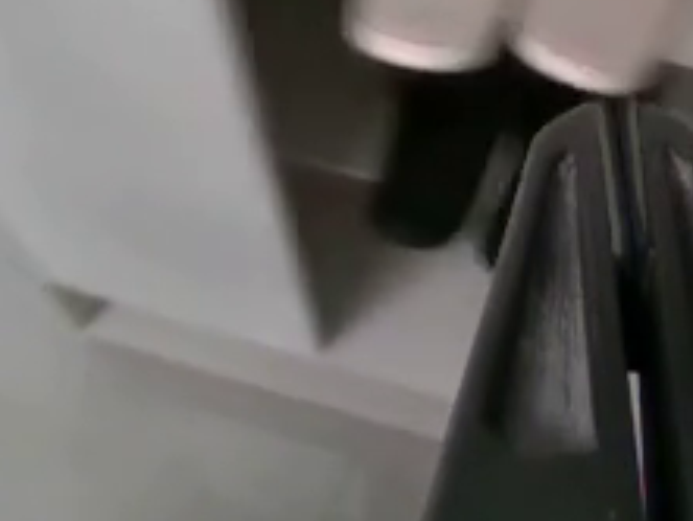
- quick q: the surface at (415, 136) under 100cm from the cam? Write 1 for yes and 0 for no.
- 1
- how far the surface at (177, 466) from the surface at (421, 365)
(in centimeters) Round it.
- Roughly 29cm
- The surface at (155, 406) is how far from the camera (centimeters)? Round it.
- Roughly 113cm
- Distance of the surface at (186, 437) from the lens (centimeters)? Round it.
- Roughly 111cm
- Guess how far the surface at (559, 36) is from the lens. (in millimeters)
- Roughly 550mm
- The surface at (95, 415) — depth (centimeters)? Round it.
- Roughly 114cm
